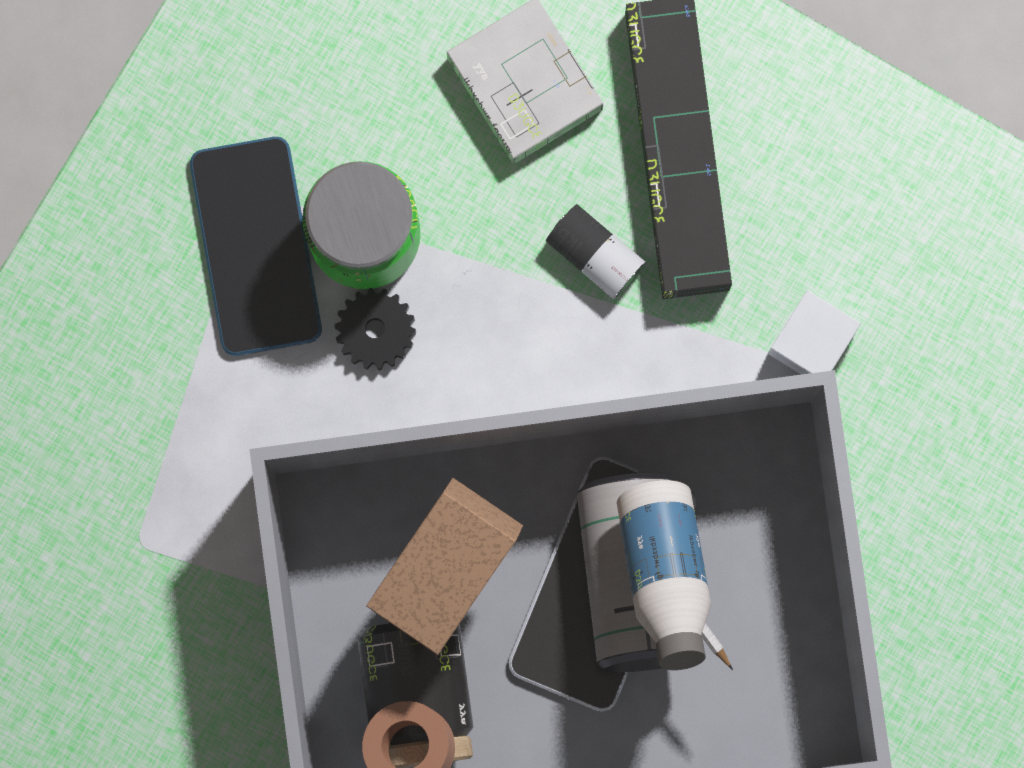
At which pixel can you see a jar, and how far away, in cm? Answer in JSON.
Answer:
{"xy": [361, 225], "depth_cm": 264.7}

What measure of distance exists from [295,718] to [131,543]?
20.6 centimetres

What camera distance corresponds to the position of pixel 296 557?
8.935 feet

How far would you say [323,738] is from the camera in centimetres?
271.1

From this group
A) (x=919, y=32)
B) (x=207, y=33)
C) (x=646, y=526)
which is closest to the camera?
(x=646, y=526)

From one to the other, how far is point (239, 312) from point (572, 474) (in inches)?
9.80

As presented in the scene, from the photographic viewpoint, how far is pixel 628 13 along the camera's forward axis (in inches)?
107.24

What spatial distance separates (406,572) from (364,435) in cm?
9.9

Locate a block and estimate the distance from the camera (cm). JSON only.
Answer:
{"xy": [814, 336], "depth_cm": 270.4}

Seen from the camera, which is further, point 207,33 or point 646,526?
point 207,33

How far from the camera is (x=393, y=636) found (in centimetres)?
265.1

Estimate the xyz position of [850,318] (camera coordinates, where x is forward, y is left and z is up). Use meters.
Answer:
(2.705, -0.225, 0.044)

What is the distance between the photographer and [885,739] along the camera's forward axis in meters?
2.593

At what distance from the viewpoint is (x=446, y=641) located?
2577 millimetres

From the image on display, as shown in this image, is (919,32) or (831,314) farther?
(919,32)

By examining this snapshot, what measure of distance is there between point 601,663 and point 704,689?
9.5cm

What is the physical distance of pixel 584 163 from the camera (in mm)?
2752

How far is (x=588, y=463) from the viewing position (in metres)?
2.729

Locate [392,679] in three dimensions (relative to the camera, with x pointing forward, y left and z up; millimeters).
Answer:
(2650, 78, -193)
